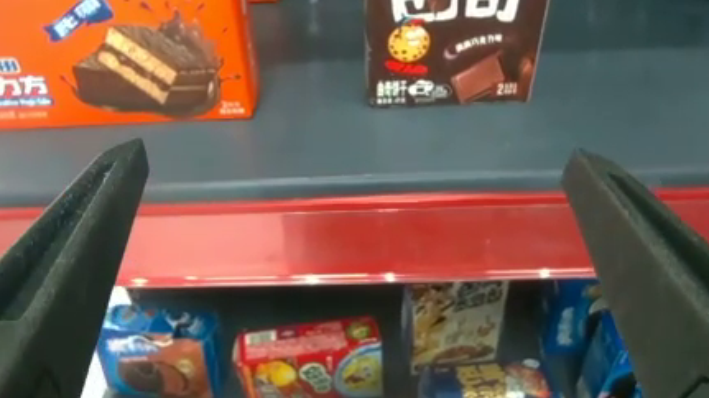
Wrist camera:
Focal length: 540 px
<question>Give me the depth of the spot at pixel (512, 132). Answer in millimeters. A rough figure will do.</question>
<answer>288</answer>
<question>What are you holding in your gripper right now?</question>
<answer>Nothing, it's empty.</answer>
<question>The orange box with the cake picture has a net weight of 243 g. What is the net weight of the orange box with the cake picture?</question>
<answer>243 g</answer>
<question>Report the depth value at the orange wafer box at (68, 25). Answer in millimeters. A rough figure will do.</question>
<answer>257</answer>
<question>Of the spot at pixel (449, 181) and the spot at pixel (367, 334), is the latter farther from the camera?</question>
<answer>Yes</answer>
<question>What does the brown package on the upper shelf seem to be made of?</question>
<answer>It seems to be made of thin printed cardboard.</answer>
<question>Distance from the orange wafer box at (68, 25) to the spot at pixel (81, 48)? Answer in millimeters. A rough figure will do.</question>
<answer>13</answer>
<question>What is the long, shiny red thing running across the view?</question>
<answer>It is the front edge strip of a shelf.</answer>
